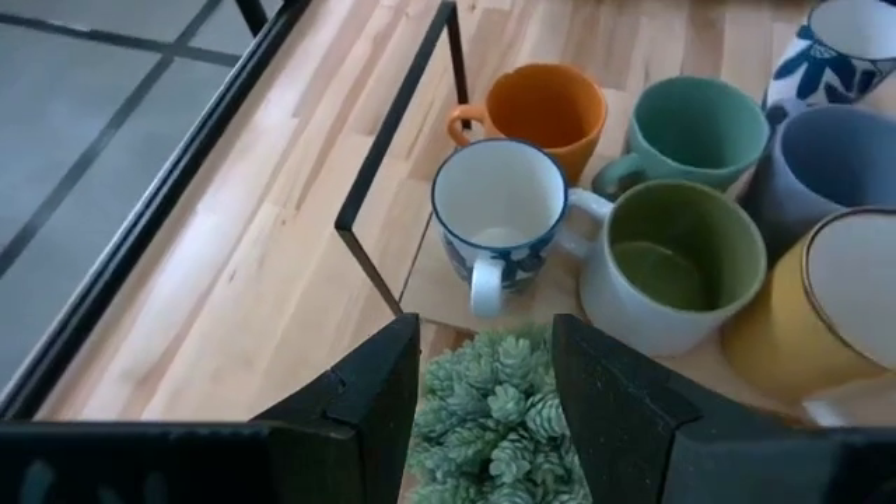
Q: In the direction the gripper is pointing, how far off is the smooth blue-grey ceramic mug seen at <826, 172>?
A: 234 mm
Q: how far is the smooth blue-grey ceramic mug seen at <826, 172> off the gripper centerline, left or right?
A: right 264 mm
